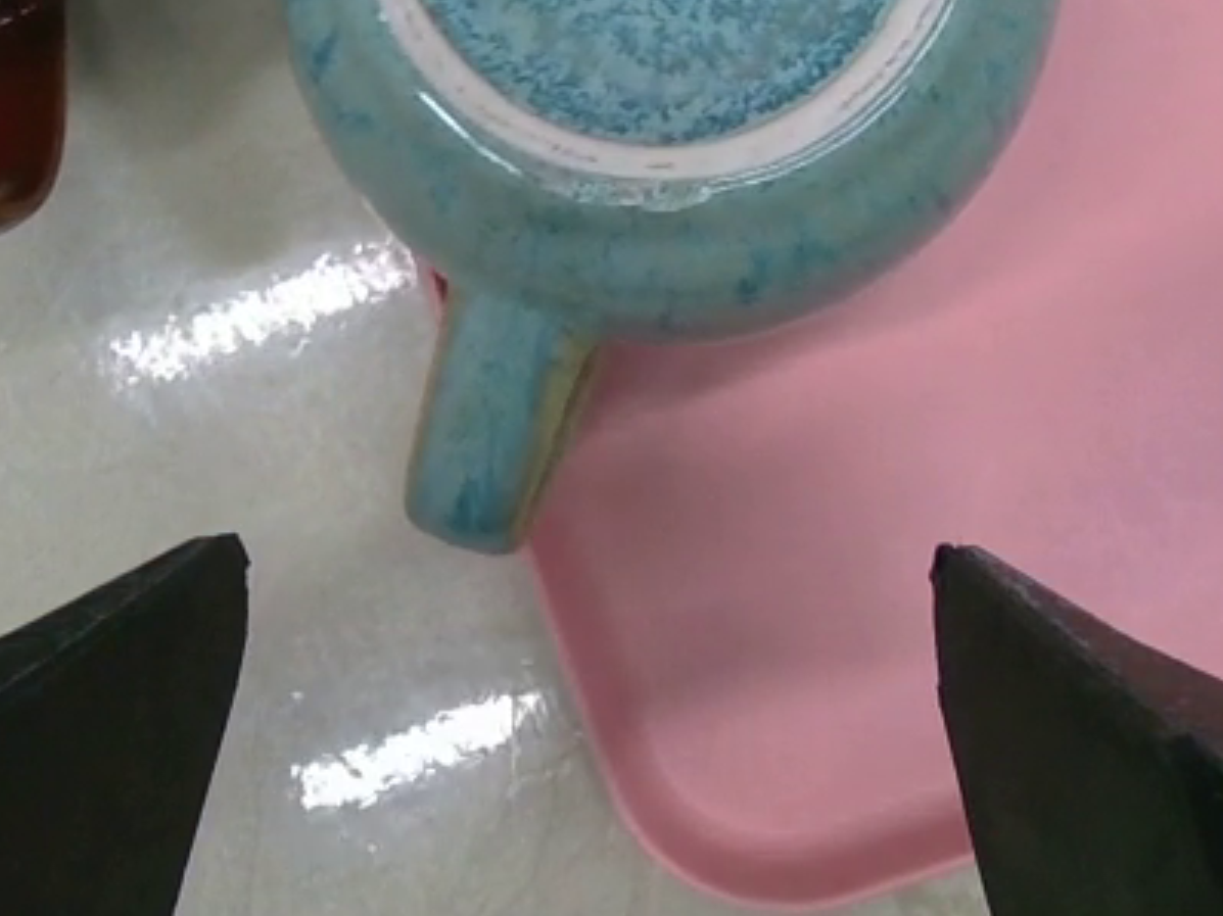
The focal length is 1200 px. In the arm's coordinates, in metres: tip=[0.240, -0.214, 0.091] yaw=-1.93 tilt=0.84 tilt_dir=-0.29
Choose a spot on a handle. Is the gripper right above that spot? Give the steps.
Handle: at (513, 372)
Going straight down, the gripper lands at: (631, 506)
Error right in the image: about -0.010 m
Error up in the image: about 0.025 m
Image right, in the arm's axes = (cos(yaw), sin(yaw)) = (cos(-1.93), sin(-1.93)) = (-0.352, -0.936)
Image up, in the arm's axes = (-sin(yaw), cos(yaw)) = (0.936, -0.352)
Move = error right * image right + error up * image up = -0.010 * (-0.352, -0.936) + 0.025 * (0.936, -0.352) = (0.027, 0.001) m
New position = tip + move = (0.240, -0.214) + (0.027, 0.001) = (0.267, -0.213) m
Distance to move = sqrt(0.027^2 + 0.001^2) = 0.027 m
Lined up (within 0.02 m)? 0.027 >= 0.02, so no
